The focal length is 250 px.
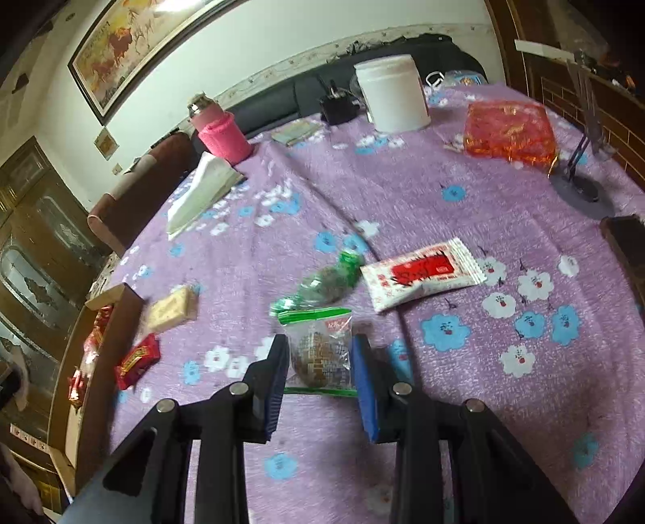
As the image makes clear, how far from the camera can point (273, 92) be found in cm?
111.4

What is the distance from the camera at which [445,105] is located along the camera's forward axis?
0.292 meters

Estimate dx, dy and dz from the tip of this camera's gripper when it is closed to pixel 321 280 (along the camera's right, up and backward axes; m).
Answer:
(0.001, 0.035, -0.030)

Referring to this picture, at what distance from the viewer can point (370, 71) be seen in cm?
22.2

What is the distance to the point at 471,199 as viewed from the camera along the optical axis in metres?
0.166

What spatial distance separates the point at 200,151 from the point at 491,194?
1.712 meters

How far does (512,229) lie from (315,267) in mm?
154

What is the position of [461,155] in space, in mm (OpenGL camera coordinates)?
(147, 126, -202)

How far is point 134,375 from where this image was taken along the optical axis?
18.8 cm

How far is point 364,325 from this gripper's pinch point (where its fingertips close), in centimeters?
3.0

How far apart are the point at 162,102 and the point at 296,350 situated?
6.978ft

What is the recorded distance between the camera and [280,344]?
110 mm

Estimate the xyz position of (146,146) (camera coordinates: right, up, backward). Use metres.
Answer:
(-1.488, 1.145, -1.539)

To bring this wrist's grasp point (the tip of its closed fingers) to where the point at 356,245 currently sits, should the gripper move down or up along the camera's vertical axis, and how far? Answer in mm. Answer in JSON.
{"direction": "up", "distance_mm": 60}

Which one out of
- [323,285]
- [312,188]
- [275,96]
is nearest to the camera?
[323,285]

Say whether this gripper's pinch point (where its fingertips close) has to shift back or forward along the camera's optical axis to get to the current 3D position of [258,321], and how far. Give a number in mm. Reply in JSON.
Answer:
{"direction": "forward", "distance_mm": 49}

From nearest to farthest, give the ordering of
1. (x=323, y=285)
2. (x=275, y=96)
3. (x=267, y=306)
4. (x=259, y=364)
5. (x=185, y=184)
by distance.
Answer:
(x=259, y=364), (x=323, y=285), (x=267, y=306), (x=185, y=184), (x=275, y=96)

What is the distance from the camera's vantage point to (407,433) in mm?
58

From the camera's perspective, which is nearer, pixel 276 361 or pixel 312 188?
pixel 276 361

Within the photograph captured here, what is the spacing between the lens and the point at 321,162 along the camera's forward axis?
0.297 m

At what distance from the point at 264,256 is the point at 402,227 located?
0.121 m

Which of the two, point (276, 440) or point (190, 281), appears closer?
point (276, 440)

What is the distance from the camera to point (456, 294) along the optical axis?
13.1 cm

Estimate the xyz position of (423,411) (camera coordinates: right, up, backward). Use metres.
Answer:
(0.033, -0.042, -0.065)

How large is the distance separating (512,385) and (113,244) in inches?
63.79

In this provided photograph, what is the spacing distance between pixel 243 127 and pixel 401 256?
4.893ft

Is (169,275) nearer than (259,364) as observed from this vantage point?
No
